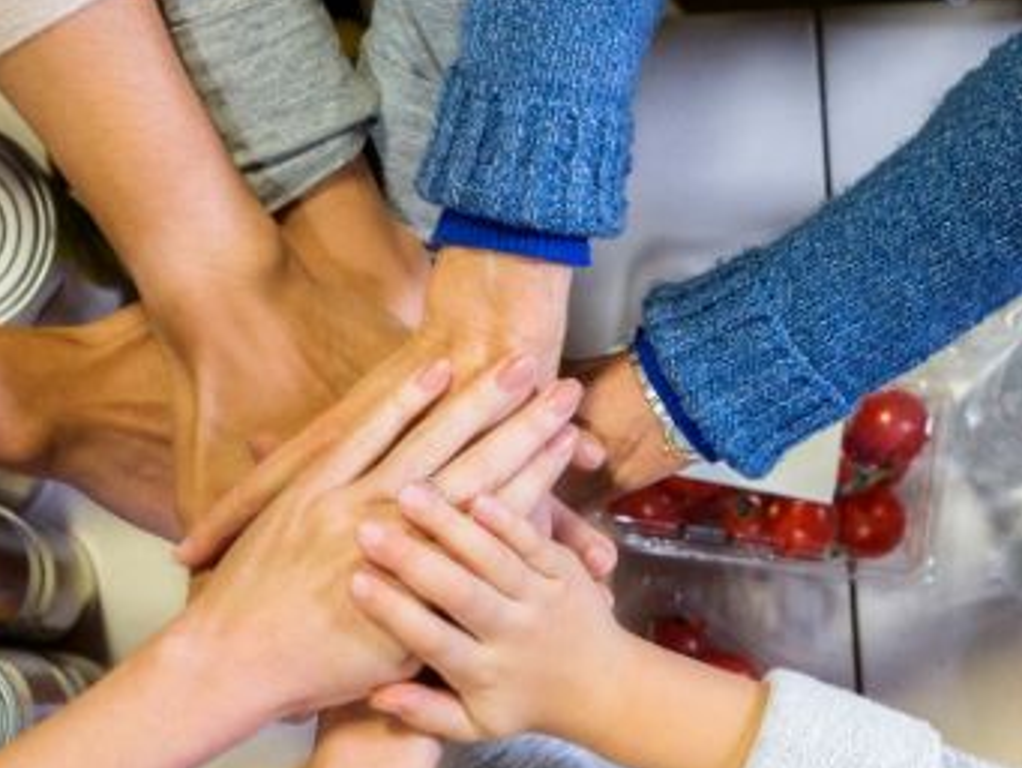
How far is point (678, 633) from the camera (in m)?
0.98
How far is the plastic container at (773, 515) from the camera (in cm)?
97.1
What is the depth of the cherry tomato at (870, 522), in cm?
96.9
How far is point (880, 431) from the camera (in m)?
0.96
